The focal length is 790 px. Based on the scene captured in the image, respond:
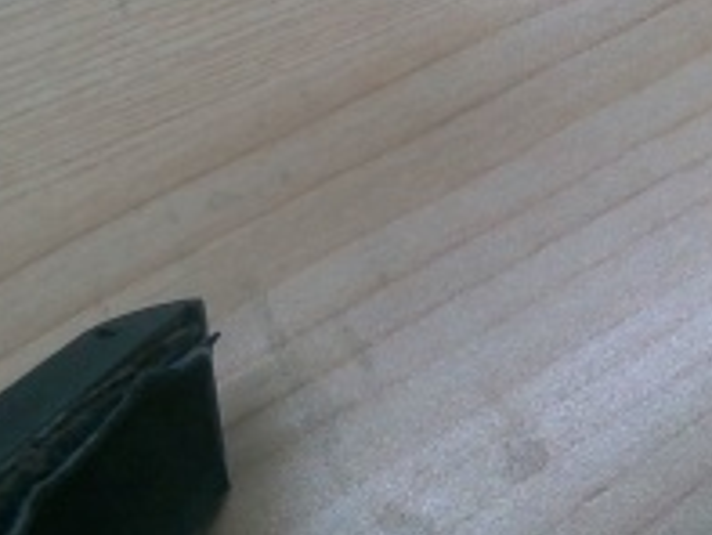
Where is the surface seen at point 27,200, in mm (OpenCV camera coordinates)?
(-47, -10, 128)

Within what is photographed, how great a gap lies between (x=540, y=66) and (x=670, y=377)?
0.180 ft

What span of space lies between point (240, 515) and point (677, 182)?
0.245ft

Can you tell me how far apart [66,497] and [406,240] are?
0.059 meters

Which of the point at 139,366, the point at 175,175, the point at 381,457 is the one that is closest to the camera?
the point at 139,366

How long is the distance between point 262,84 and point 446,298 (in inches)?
1.91

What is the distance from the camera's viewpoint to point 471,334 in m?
0.104

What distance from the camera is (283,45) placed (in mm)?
134

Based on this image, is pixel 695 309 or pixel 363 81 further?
pixel 363 81

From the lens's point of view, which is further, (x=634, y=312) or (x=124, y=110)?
(x=124, y=110)

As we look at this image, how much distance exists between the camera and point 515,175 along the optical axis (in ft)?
0.376

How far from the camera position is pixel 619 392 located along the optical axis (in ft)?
0.317

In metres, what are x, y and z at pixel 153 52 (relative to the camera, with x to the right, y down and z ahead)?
(-0.032, -0.035, 0.138)

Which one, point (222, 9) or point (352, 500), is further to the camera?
point (222, 9)

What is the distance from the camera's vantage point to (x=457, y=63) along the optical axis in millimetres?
126

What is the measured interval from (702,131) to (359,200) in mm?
53

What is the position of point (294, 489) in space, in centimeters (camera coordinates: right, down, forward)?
(-0.7, 2.7, 10.0)

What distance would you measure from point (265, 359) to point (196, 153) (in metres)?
0.036

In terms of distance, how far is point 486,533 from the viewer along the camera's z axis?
0.092 metres

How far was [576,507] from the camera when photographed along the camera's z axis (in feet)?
0.300

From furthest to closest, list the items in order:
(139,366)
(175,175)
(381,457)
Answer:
(175,175), (381,457), (139,366)

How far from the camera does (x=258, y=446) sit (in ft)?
0.339

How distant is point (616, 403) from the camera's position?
0.096 m
